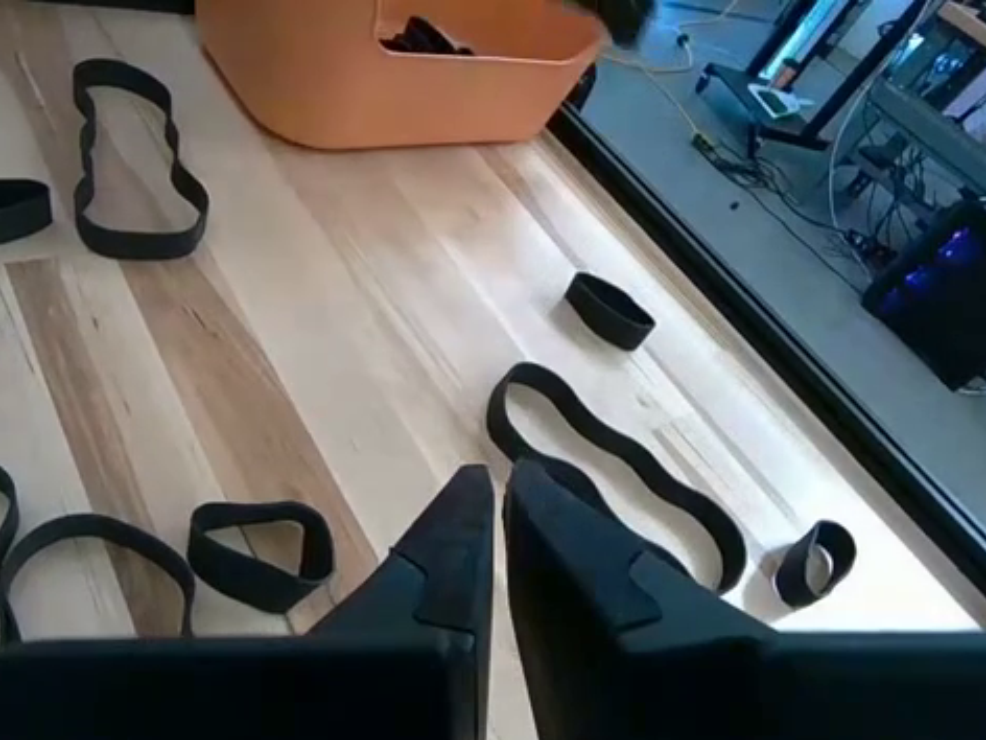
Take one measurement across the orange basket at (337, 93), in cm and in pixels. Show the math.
Actual size ~ 23.7 cm
Opposite edges: (222, 74), (579, 74)
Size in the image = 579 - 222 = 357 px
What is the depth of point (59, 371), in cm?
26.4
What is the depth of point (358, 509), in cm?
27.4
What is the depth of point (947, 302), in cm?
238.4
